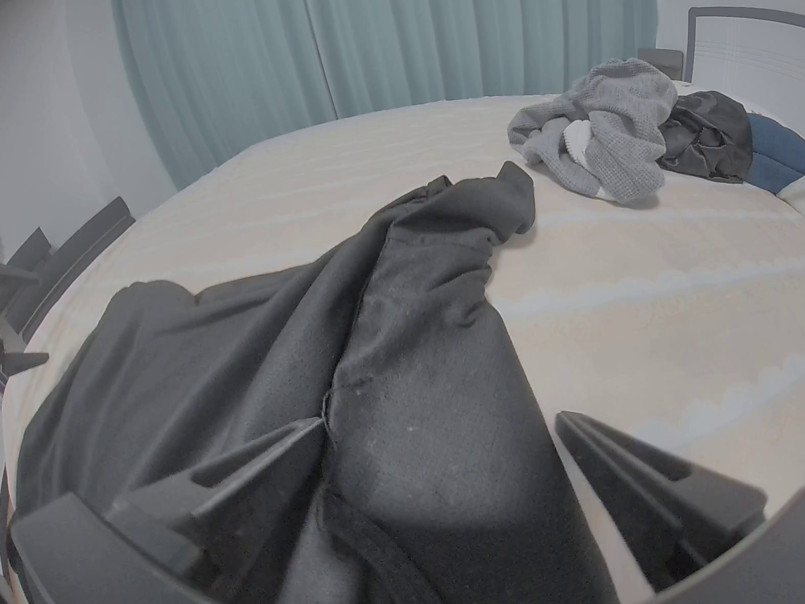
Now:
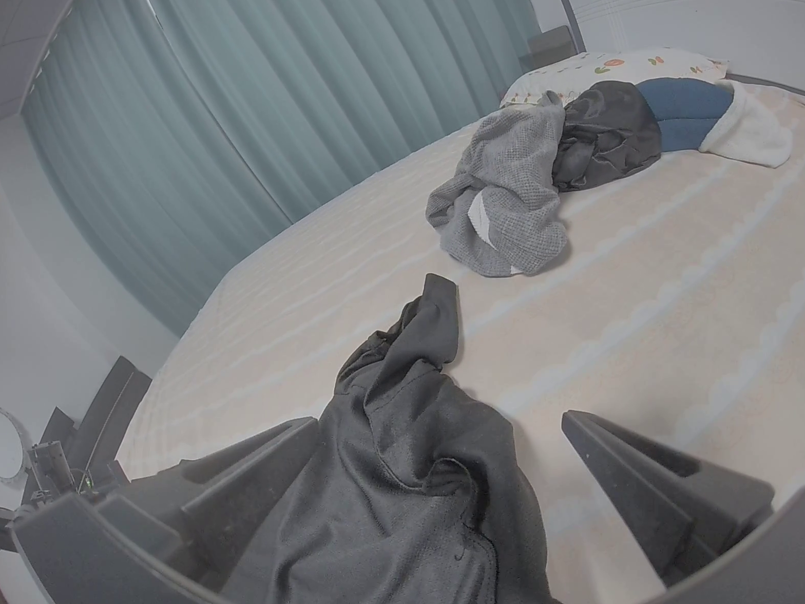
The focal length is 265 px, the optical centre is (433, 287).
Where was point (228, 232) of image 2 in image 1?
[271, 109]
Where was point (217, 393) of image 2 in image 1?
[206, 226]
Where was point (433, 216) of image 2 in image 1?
[515, 130]
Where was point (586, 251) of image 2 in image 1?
[672, 208]
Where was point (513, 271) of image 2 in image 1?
[600, 194]
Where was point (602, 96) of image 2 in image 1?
[715, 100]
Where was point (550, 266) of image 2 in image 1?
[637, 205]
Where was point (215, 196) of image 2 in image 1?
[273, 69]
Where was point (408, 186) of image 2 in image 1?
[481, 115]
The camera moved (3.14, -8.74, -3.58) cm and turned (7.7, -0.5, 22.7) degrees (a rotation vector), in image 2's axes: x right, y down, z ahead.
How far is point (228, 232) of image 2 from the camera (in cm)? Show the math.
Same point in image 1: (271, 109)
Lens distortion: too large to triangulate
Depth ≈ 135.9 cm
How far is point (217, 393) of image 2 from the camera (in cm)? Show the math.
Same point in image 1: (206, 226)
Lens distortion: too large to triangulate
Depth ≈ 33.9 cm
